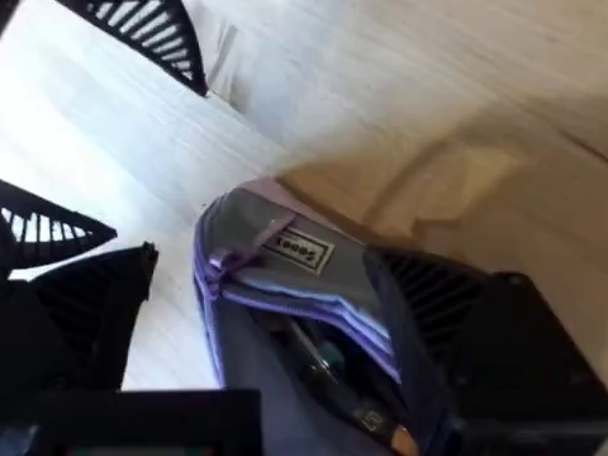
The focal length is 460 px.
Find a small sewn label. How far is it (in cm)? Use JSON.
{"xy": [295, 246], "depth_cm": 25.4}
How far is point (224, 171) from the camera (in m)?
0.331
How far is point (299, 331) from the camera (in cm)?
27.9
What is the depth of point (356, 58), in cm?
28.1
